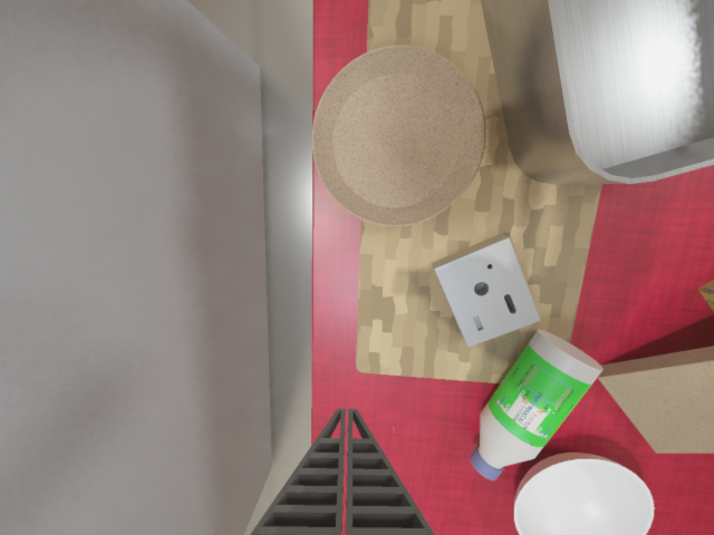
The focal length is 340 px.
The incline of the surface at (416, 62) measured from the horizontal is 51 deg.
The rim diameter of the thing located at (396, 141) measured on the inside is 0.14 m.
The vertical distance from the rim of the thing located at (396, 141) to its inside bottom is 0.02 m.
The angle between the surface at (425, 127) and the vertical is 90 deg.
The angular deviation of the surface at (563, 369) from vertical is 66 deg.
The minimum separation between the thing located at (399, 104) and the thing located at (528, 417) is 0.14 m.
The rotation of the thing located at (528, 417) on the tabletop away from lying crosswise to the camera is 64 deg.
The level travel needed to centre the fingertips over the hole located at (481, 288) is 0.10 m.
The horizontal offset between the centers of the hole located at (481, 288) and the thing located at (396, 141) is 0.15 m.
